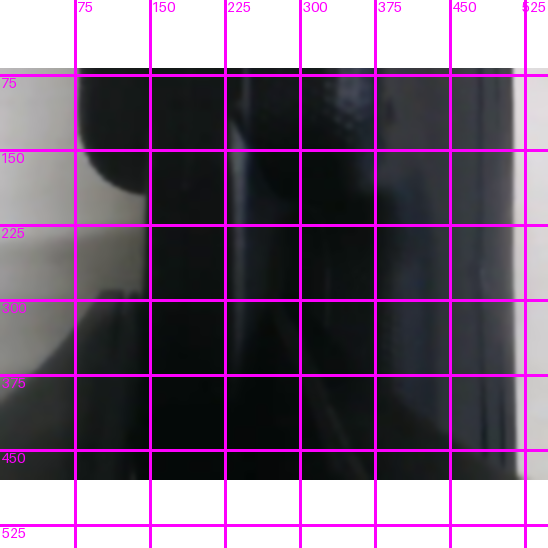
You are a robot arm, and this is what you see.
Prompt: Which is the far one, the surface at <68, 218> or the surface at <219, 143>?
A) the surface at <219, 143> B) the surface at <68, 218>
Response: B)

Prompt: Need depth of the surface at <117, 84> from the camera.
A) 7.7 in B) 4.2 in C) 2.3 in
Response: B)

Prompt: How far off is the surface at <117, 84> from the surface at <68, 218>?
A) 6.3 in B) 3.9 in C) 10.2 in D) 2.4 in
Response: A)

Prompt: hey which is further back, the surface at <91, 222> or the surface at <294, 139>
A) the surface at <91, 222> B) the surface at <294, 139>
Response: A)

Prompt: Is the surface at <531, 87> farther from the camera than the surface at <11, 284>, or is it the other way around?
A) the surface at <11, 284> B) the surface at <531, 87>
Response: B)

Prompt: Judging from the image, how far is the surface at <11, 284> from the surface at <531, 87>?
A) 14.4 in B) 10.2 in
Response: B)

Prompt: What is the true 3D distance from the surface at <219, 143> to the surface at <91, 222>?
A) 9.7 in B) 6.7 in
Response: B)

